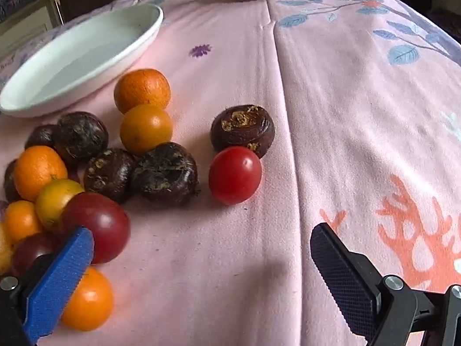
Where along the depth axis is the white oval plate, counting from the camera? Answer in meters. 0.364
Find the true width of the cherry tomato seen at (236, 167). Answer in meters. 0.028
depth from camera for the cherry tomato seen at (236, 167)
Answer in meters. 0.139
